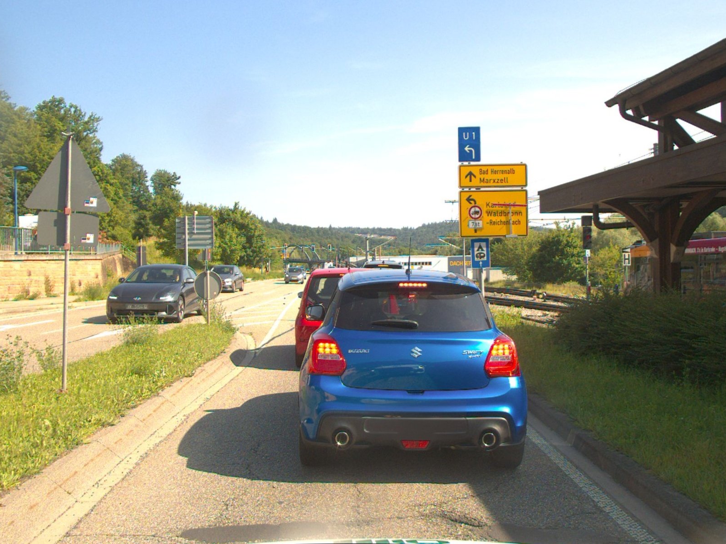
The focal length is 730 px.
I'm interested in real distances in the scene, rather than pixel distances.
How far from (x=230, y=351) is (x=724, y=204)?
9.03 meters

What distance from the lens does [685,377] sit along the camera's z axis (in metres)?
8.80

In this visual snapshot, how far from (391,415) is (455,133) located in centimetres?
1471

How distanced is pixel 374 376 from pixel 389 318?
140cm

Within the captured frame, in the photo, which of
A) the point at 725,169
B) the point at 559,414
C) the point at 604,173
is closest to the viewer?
the point at 559,414

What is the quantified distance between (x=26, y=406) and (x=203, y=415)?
5.41 feet

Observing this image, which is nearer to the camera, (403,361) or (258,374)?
(403,361)

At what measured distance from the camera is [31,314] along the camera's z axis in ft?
72.7

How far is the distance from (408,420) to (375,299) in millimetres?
1429

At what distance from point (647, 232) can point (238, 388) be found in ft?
26.0

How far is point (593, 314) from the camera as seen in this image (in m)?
11.1

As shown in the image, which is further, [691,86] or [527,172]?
[527,172]

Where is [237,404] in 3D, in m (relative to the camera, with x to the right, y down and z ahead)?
(-1.41, 1.41, 8.18)

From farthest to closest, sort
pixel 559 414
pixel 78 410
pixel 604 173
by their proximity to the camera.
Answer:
pixel 604 173 → pixel 559 414 → pixel 78 410

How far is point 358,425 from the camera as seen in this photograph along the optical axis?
17.0 ft

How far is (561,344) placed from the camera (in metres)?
12.0

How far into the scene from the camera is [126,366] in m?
9.16

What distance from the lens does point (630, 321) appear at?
9407mm

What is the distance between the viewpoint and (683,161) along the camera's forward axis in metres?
9.66

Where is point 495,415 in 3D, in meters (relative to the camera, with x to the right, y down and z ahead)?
(0.93, 0.96, 5.15)

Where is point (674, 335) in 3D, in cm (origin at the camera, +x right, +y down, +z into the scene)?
(372, 73, 882)

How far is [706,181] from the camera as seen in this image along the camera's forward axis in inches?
408

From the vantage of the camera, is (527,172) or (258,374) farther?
(527,172)
